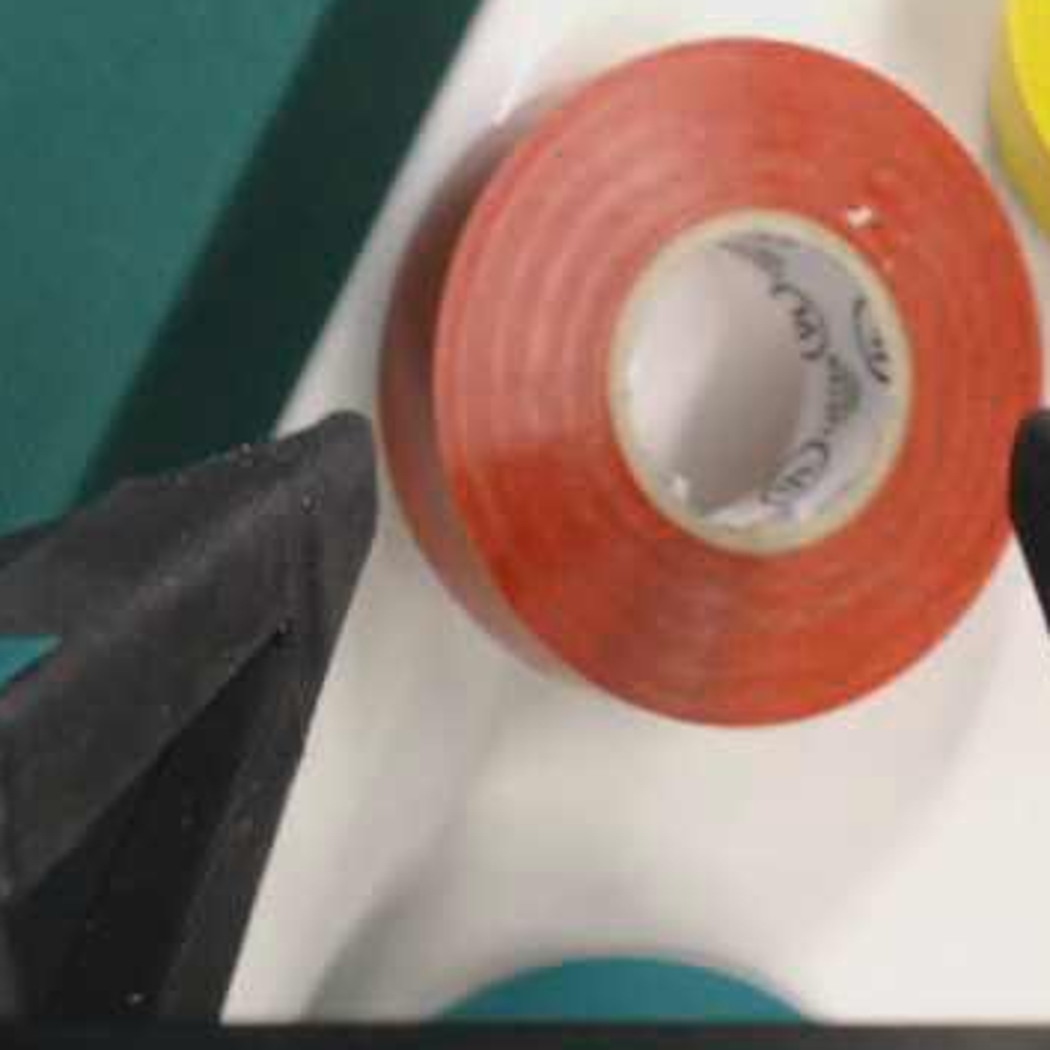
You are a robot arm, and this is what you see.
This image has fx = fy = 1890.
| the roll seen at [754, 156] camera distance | 20.1 cm. |
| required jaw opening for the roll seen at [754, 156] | 7.4 cm. |
